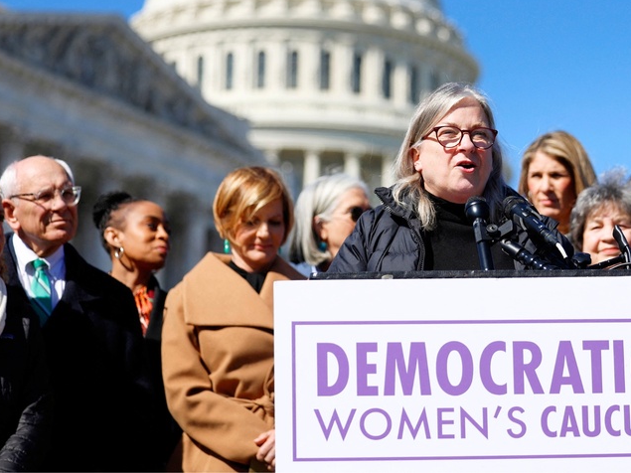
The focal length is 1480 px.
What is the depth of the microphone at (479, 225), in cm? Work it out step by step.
Edge pixels: (475, 197), (482, 270)
Real span parallel to the image plane ~ 22.1 cm
Apparent span = sqrt((482 - 475)**2 + (270 - 197)**2) = 73 px
Distance = focal length * real span / apparent span = 1480 * 22.1 / 73 = 448.1 cm
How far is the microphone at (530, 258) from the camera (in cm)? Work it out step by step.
Edge pixels: (500, 240), (549, 270)
Real span parallel to the image plane ~ 16.7 cm
Apparent span = sqrt((549 - 500)**2 + (270 - 240)**2) = 57 px
Distance = focal length * real span / apparent span = 1480 * 16.7 / 57 = 433.6 cm
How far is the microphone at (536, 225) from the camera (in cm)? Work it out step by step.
Edge pixels: (504, 199), (573, 252)
Real span parallel to the image plane ~ 25.7 cm
Apparent span = sqrt((573 - 504)**2 + (252 - 199)**2) = 87 px
Distance = focal length * real span / apparent span = 1480 * 25.7 / 87 = 437.2 cm
